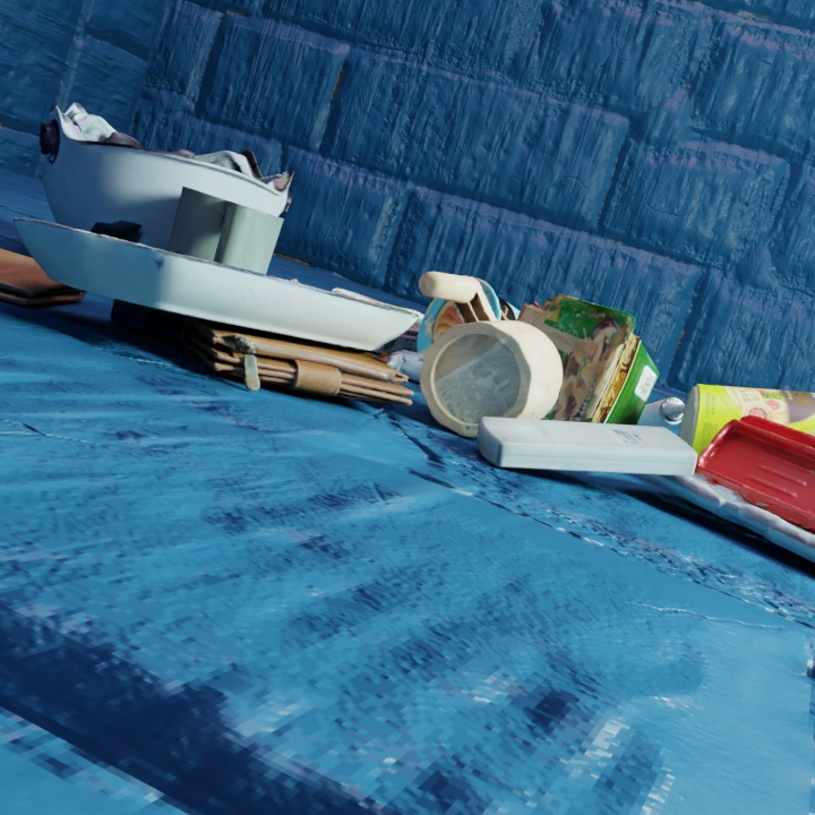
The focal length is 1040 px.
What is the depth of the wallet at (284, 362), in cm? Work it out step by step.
Opposite edges: (189, 346), (412, 391)
Real span ~ 14.7 cm
Apparent span = sqrt((412 - 189)**2 + (391 - 346)**2) = 227 px
Distance from the camera = focal length * real span / apparent span = 1040 * 14.7 / 227 = 67.3 cm
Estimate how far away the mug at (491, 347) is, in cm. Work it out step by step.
Opposite edges: (471, 276), (471, 437)
Real span ~ 11.5 cm
Apparent span = 437 - 276 = 161 px
Distance from the camera = focal length * real span / apparent span = 1040 * 11.5 / 161 = 74.3 cm
